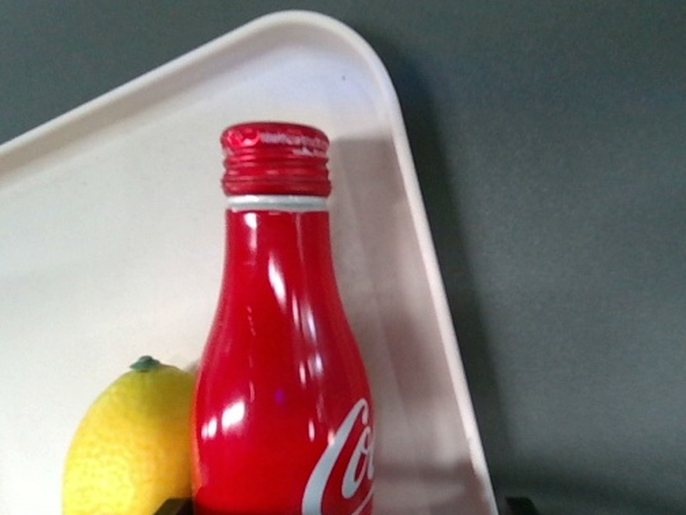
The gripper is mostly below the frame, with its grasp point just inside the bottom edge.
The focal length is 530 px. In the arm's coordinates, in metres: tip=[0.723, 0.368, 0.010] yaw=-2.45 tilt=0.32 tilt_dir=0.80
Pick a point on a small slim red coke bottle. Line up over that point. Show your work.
Small slim red coke bottle: at (282, 448)
Where the gripper would land: (343, 508)
Offset right in the picture ≈ -0.005 m
Offset up in the picture ≈ 0.029 m
Picture right, in the arm's axes = (cos(yaw), sin(yaw)) = (cos(-2.45), sin(-2.45)) = (-0.770, -0.638)
Picture up, in the arm's axes = (-sin(yaw), cos(yaw)) = (0.638, -0.770)
Move = offset right × picture right + offset up × picture up = -0.005 × (-0.770, -0.638) + 0.029 × (0.638, -0.770) = (0.022, -0.019) m
Goal = tip + move = (0.723, 0.368) + (0.022, -0.019) = (0.745, 0.349) m
Length of the move = √(0.022² + (-0.019)²) = 0.029 m
Lined up to begin with (within 0.02 m)? 0.029 ≥ 0.02, so no
